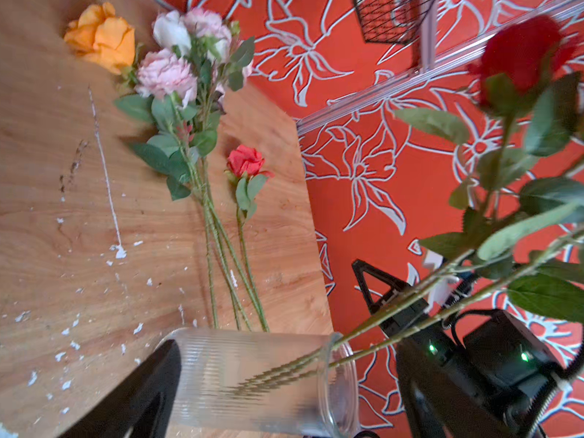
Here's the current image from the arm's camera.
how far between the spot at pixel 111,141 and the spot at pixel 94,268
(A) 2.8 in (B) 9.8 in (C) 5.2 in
C

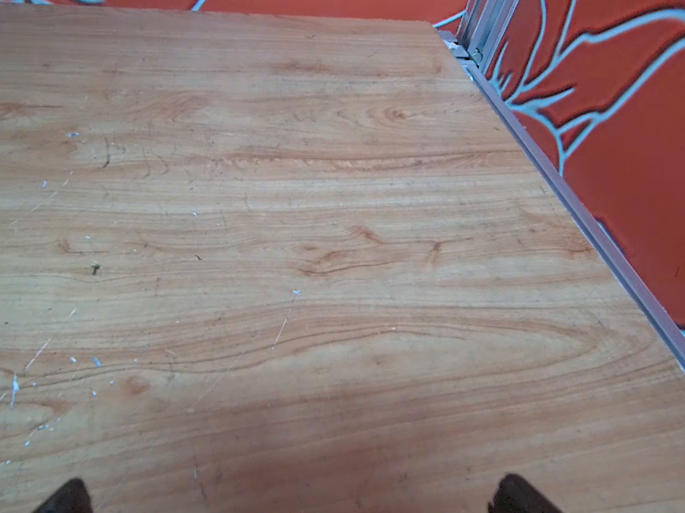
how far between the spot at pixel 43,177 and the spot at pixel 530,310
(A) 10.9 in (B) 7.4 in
A

